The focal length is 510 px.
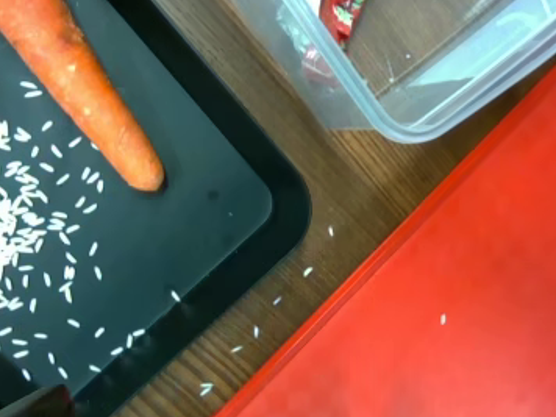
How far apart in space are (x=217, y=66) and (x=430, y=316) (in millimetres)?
183

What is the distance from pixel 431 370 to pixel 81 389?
194 mm

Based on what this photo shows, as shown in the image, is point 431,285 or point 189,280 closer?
point 189,280

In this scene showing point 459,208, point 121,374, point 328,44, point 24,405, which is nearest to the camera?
point 24,405

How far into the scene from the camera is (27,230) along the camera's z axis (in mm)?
245

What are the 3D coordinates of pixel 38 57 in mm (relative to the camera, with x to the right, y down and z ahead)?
(-97, -62, 219)

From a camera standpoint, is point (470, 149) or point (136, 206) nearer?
point (136, 206)

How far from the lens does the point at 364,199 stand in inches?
11.03

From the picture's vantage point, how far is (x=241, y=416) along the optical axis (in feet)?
0.899

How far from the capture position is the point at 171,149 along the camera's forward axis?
0.839 ft

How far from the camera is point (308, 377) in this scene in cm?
28.0

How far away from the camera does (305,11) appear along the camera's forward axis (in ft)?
0.561

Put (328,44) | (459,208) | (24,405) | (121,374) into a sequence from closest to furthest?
1. (24,405)
2. (328,44)
3. (121,374)
4. (459,208)

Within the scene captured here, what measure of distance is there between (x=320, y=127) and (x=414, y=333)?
13.2cm

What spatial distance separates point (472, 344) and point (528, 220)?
84mm

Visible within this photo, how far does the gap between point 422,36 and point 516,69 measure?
4.06 inches

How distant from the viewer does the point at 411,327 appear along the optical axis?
290mm

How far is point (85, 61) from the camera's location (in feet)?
0.732

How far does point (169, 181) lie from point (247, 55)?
75mm

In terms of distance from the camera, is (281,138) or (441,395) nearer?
(281,138)

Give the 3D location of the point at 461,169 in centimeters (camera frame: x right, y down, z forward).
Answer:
(10.4, -2.2, 27.8)

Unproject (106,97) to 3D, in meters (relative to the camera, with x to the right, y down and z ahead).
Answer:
(-0.073, -0.048, 0.229)

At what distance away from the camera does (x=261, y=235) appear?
26.6 cm
